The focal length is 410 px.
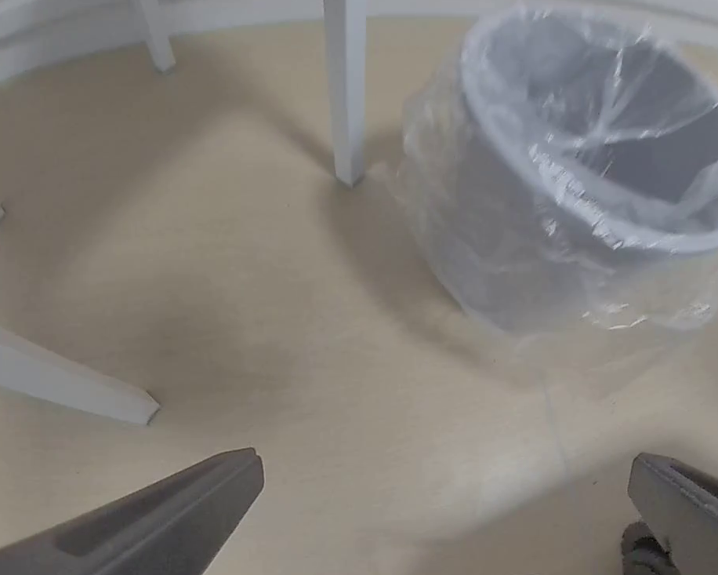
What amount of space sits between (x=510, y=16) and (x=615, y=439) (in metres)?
0.406

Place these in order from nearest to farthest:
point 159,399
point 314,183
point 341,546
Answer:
point 341,546, point 159,399, point 314,183

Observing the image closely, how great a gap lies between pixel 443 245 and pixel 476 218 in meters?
0.046

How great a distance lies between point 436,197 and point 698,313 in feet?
0.626

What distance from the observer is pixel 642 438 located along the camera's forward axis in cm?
35.1

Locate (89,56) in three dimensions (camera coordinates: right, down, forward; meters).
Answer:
(-0.485, -0.383, 0.594)

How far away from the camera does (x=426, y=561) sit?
32.6 cm

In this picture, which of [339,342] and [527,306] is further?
[339,342]

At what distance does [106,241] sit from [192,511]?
46.8cm

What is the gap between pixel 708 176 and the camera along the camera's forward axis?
215 millimetres

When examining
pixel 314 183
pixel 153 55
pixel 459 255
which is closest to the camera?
pixel 459 255

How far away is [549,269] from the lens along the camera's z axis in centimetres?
20.6

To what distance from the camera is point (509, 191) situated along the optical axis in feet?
0.646

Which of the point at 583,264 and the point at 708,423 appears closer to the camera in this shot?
the point at 583,264

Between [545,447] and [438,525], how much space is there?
12.7 centimetres

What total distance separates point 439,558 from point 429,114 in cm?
36.7

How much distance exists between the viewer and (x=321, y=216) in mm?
456

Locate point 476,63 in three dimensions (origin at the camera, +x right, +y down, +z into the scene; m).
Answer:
(0.068, -0.138, 0.220)

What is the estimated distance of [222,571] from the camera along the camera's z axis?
0.328m

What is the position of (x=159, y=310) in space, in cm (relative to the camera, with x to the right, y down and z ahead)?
(-21.1, 2.5, 41.9)

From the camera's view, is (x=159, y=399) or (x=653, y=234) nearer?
(x=653, y=234)

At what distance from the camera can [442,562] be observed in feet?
1.064

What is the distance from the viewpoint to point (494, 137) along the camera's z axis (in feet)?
0.643
